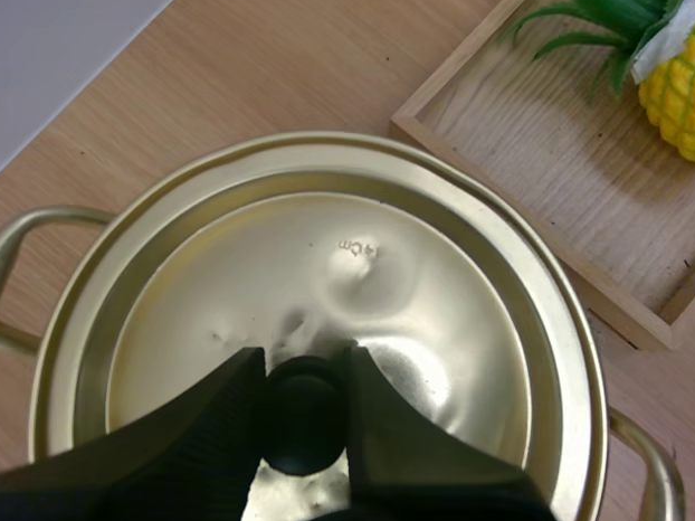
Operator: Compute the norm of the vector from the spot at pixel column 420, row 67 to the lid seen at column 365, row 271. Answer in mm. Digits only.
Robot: 142
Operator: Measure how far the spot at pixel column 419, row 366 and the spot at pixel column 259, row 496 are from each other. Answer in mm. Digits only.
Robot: 63
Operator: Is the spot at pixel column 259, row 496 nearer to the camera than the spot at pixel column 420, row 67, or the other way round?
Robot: spot at pixel column 259, row 496
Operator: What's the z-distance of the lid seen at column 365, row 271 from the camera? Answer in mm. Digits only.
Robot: 142
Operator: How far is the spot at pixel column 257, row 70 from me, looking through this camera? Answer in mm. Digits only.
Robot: 235
